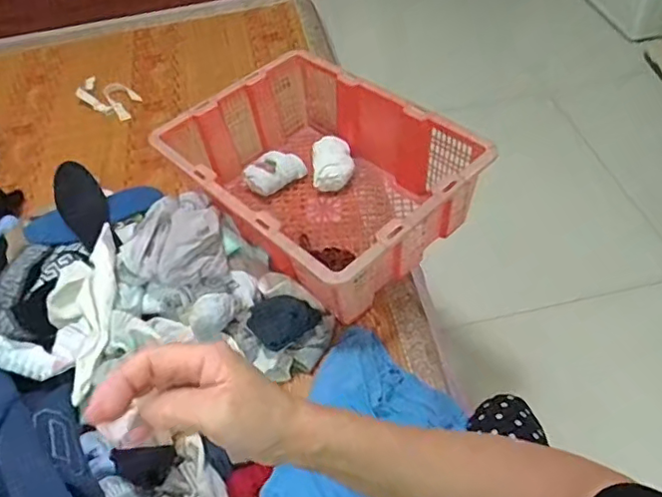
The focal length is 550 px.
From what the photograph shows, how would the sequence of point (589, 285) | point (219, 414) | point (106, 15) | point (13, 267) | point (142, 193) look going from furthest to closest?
point (106, 15)
point (589, 285)
point (142, 193)
point (13, 267)
point (219, 414)

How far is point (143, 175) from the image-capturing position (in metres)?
1.102

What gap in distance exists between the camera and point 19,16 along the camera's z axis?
2.215 metres

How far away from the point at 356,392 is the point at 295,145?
584mm

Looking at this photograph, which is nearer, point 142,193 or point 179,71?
point 142,193

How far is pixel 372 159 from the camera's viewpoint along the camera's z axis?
1014 mm

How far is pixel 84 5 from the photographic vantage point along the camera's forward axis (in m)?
2.250

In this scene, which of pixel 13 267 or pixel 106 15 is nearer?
pixel 13 267

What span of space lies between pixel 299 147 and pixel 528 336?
0.700 metres

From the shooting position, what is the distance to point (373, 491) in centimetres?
37.9

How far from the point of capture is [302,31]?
136.6 cm

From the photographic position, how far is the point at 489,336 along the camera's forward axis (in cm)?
133.8

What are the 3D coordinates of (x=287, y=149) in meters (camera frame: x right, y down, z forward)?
(-0.088, -0.202, 1.129)

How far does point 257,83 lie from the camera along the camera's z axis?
100.4 cm

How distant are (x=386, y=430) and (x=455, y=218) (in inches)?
23.34

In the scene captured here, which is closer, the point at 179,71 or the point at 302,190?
the point at 302,190

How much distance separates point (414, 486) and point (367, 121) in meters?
0.715

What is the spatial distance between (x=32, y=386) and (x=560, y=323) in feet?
3.522

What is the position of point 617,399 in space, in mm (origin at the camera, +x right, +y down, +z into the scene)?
(619, 326, 1197)

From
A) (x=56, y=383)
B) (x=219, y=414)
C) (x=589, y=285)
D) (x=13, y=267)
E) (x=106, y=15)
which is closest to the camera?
(x=219, y=414)

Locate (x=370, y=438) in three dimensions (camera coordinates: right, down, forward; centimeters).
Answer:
(2.6, 12.6, 36.8)

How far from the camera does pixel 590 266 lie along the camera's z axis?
109.1cm

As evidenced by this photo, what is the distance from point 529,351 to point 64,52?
1.362m
